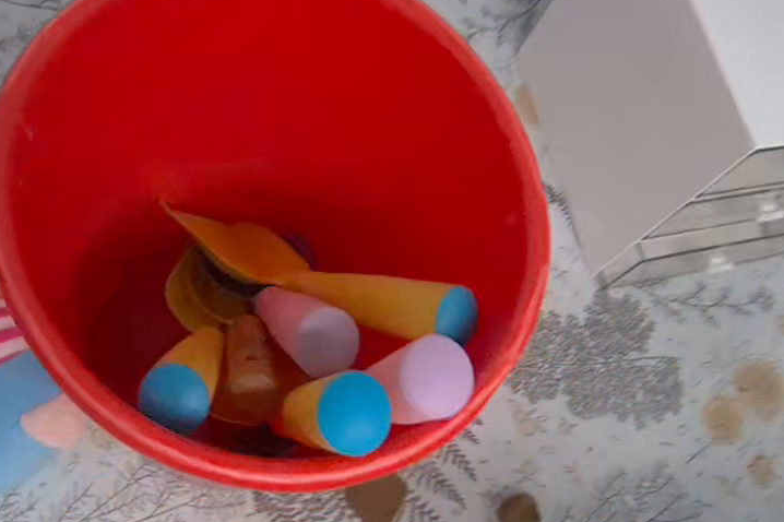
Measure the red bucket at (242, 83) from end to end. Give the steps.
Real size ≈ 20.3 cm
Edge pixels: (77, 0), (455, 436)
Size in the image = √((455 − 77)² + (436 − 0)²) = 577 px
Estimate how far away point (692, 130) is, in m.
0.403
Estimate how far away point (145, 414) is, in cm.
25.6
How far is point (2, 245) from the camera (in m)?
0.238
